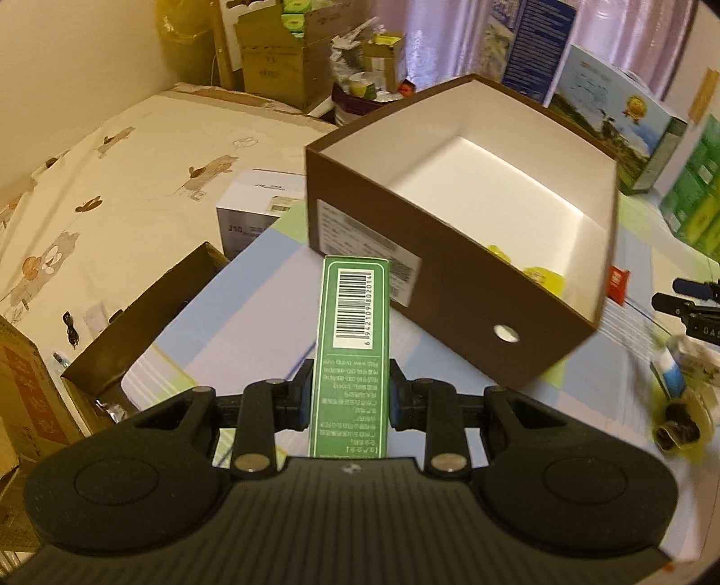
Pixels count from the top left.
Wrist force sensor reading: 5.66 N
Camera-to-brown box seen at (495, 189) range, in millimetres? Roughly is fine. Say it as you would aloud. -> four hundred twenty-two millimetres
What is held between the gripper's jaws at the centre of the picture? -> It is a slim green box with a barcode on a white label.
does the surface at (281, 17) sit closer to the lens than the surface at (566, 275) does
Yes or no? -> no
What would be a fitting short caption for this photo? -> Gripper holding a carton over a cluttered table
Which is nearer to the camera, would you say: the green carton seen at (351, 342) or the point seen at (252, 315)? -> the green carton
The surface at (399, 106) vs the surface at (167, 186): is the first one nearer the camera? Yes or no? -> yes
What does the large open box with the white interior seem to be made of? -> Cardboard
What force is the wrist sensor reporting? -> The wrist sensor is reporting a force of 5.66 N.
